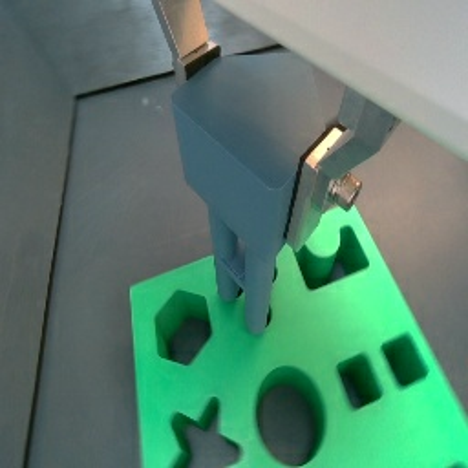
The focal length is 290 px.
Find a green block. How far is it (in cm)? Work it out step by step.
Position in the image: (375, 393)
Edge pixels: (134, 339), (423, 339)
Size in pixels = 423 - 134 = 289 px
Physical size ≈ 23.7 cm
Depth = focal length * physical size / size in pixels = 290 * 23.7 / 289 = 23.8 cm
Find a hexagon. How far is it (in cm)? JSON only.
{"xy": [183, 326], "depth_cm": 29.7}
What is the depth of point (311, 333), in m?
0.24
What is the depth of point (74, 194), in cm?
39.4
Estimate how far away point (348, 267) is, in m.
0.30
